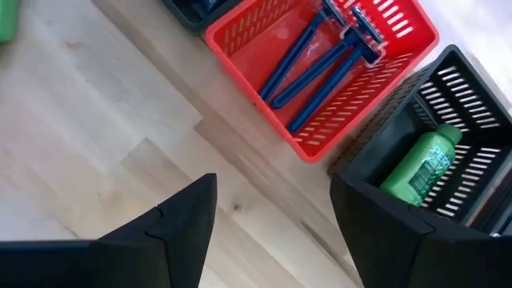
(1) Which of the gripper's sides, left or right, faces away from the green bottle at (418, 172) from the wrist camera's view?
A) right B) left
Solution: B
(2) To find the green bottle at (418, 172) in a copy of this photo rotated 180 degrees, should you look on the left or right?
A) right B) left
Solution: B
